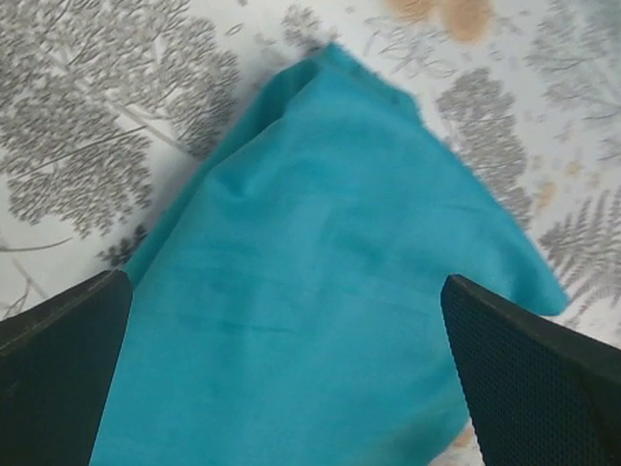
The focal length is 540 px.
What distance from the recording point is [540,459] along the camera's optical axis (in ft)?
0.309

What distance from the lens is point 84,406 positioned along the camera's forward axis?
0.119m

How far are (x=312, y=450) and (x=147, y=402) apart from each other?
11.3 centimetres

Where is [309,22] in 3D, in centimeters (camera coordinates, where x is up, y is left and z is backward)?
(9.2, 0.0, -23.2)

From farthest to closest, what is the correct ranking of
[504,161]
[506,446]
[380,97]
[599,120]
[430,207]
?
[599,120] → [504,161] → [430,207] → [380,97] → [506,446]

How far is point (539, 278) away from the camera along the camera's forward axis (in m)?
0.353

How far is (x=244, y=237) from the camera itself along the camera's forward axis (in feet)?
0.785

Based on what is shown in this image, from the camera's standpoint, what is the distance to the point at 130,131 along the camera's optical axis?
0.209 metres

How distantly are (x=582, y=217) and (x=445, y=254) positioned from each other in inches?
5.58

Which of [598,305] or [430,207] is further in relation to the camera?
[598,305]

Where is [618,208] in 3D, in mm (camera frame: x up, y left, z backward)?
(19, -230, -408)

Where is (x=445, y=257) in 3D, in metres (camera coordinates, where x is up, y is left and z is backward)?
(-0.014, -0.077, -0.311)

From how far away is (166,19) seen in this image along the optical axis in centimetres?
20.2

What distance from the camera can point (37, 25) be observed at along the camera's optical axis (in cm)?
18.1

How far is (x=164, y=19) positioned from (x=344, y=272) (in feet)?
0.485

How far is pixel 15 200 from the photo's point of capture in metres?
0.196

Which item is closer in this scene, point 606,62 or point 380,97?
point 380,97

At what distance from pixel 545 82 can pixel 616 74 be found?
69 mm

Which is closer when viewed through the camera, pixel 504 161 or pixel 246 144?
pixel 246 144

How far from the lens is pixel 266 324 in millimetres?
264

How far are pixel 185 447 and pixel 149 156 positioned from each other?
14.9 centimetres

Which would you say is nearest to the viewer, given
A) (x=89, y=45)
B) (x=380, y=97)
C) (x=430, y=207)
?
(x=89, y=45)

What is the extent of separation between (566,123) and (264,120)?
0.712 ft
